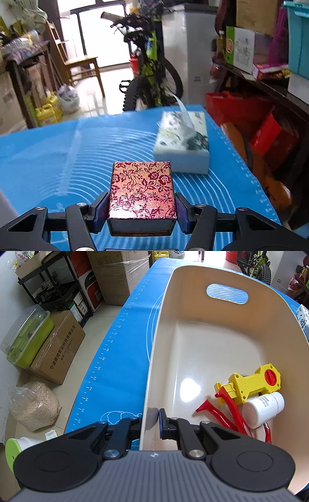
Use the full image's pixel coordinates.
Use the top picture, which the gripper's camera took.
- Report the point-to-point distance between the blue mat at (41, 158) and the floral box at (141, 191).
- Approximately 35.9 cm.
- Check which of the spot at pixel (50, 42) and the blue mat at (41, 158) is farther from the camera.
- That would be the spot at pixel (50, 42).
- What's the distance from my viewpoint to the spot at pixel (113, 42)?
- Estimated at 280.7 cm.
